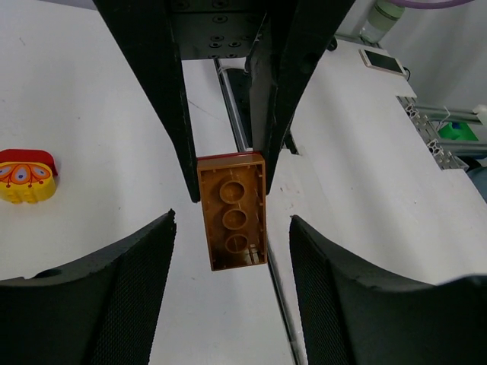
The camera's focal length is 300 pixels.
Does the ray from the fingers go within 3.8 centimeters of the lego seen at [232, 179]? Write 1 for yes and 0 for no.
1
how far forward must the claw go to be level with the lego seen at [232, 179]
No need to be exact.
1 centimeter
